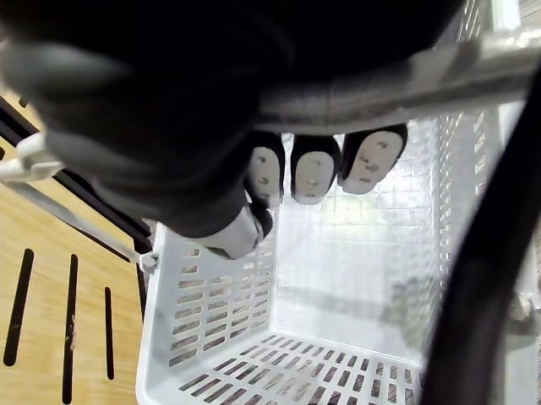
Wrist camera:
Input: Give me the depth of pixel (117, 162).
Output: The z-distance from the camera to pixel (117, 162) is 57 millimeters.
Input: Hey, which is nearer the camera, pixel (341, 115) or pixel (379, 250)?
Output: The nearer to the camera, of pixel (341, 115) and pixel (379, 250), is pixel (341, 115).
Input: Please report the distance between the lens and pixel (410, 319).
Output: From the lens, pixel (410, 319) is about 285 millimeters away.
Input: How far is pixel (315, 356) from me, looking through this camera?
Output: Along the camera's viewing axis, pixel (315, 356) is 295 millimeters out.
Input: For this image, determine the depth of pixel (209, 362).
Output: The camera sees pixel (209, 362) at a depth of 268 millimeters.
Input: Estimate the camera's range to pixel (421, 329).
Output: Seen from the camera, pixel (421, 329) lies at a depth of 268 millimeters.
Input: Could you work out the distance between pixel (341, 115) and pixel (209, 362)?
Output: Straight-line distance, pixel (341, 115) to pixel (209, 362): 282 millimeters.
